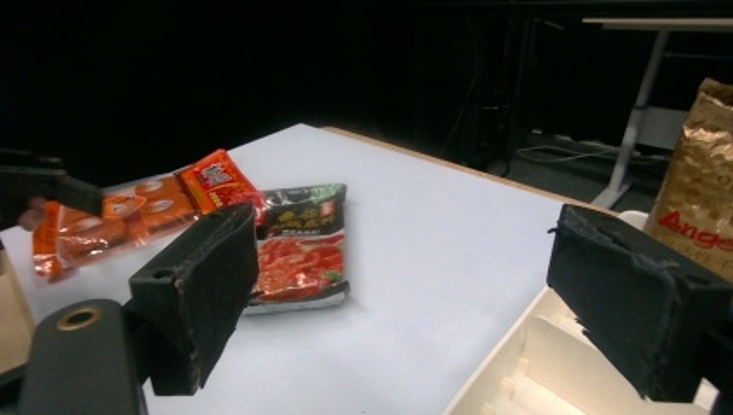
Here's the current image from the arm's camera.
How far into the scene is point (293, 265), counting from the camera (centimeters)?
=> 33.6 cm
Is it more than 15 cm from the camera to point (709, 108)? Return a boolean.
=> True
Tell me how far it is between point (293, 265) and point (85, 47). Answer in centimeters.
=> 101.8 cm
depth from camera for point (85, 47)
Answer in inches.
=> 37.9 in
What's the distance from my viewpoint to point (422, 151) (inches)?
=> 70.1 in
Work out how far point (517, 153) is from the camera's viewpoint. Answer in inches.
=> 80.3 in
